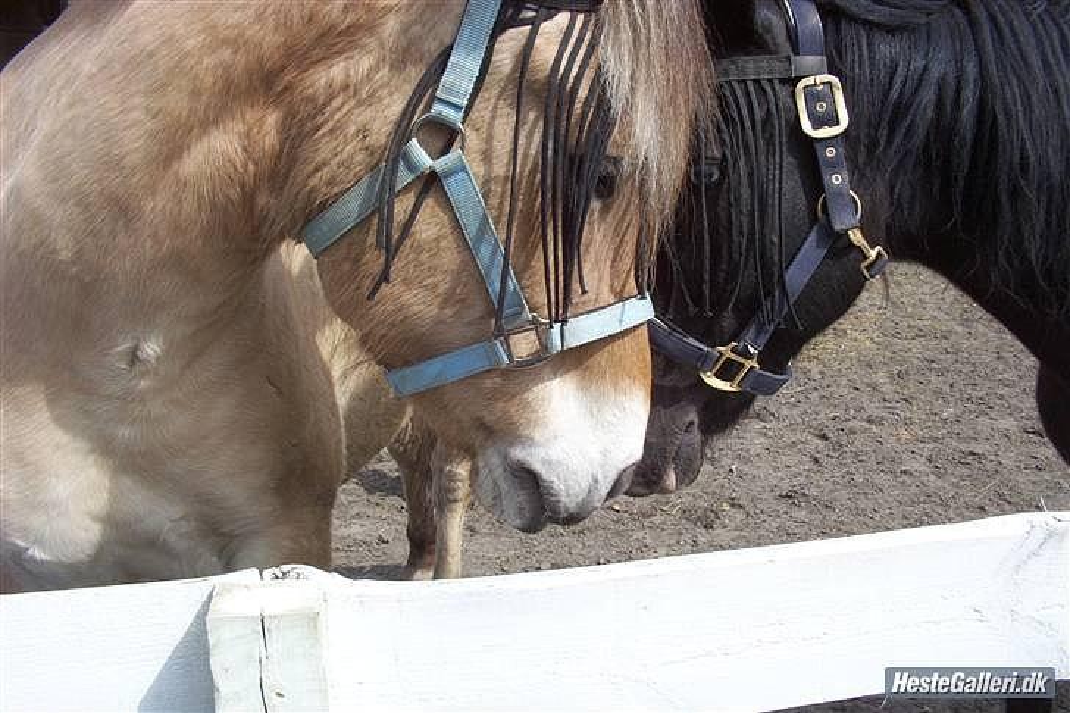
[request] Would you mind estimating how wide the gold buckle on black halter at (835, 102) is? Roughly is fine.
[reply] 4 cm
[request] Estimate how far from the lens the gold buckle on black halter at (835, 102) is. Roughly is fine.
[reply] 133 cm
